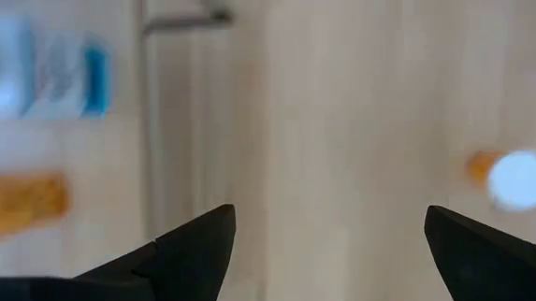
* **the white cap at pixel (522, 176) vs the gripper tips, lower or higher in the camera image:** higher
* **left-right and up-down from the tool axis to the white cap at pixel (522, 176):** right 16cm / down 3cm
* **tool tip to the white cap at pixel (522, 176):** 20cm
